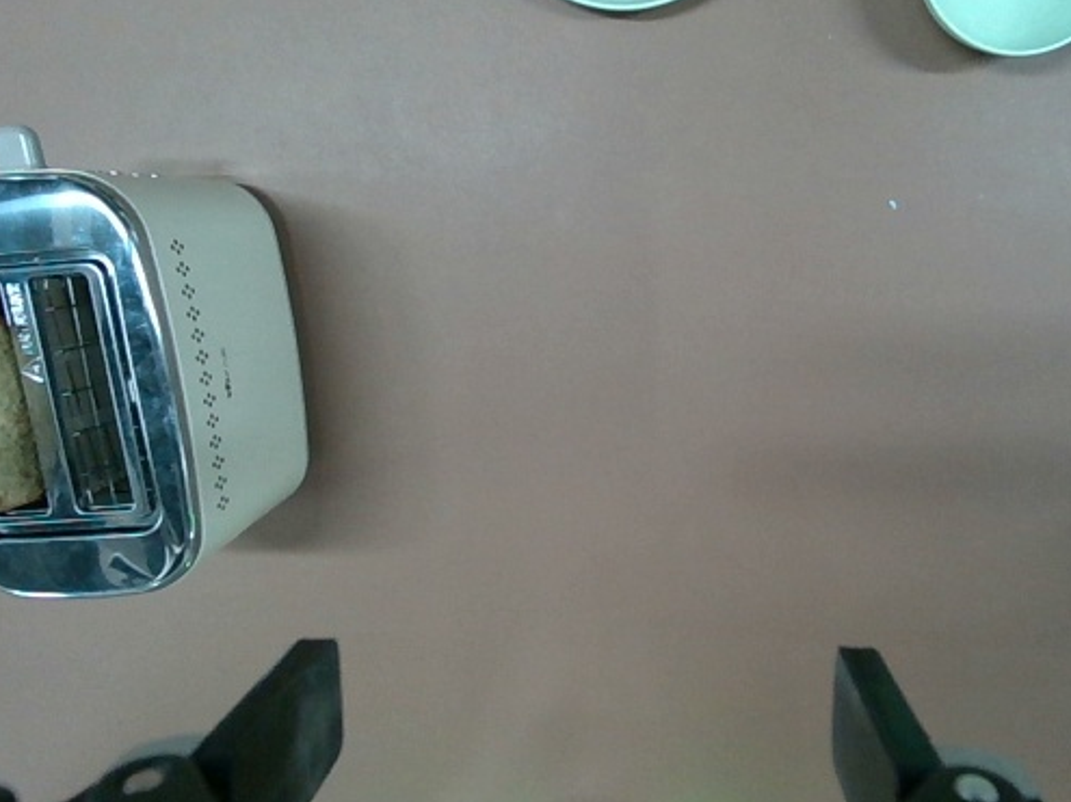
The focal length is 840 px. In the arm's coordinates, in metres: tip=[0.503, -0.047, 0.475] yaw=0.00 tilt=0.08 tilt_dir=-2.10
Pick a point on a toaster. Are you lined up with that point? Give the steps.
Toaster: at (137, 286)
Spot straight below the gripper: (653, 360)
Offset right in the picture ≈ -0.280 m
Offset up in the picture ≈ 0.069 m
Picture right, in the arm's axes = (cos(yaw), sin(yaw)) = (cos(0.00), sin(0.00)) = (1.000, 0.000)
Picture up, in the arm's axes = (-sin(yaw), cos(yaw)) = (0.000, 1.000)
Move = offset right * picture right + offset up * picture up = -0.280 * (1.000, 0.000) + 0.069 * (0.000, 1.000) = (-0.280, 0.069) m
New position = tip + move = (0.503, -0.047) + (-0.280, 0.069) = (0.223, 0.022) m
Length of the move = sqrt((-0.280)^2 + 0.069^2) = 0.288 m
Lined up (within 0.02 m)? 0.288 >= 0.02, so no
